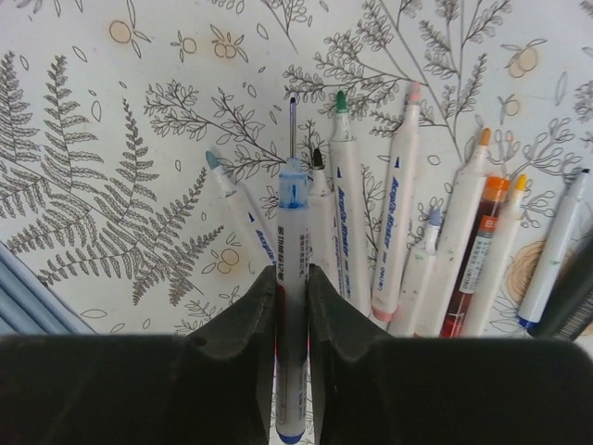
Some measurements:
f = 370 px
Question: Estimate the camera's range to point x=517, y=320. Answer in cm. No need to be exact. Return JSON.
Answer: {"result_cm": 20}

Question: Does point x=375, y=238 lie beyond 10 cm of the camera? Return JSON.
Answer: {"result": true}

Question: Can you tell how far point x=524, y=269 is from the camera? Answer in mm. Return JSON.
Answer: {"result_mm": 189}

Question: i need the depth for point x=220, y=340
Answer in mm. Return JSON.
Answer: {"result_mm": 74}

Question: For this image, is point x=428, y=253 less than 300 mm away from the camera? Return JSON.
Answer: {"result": true}

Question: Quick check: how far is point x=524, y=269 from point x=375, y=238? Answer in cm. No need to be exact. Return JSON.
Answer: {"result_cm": 8}

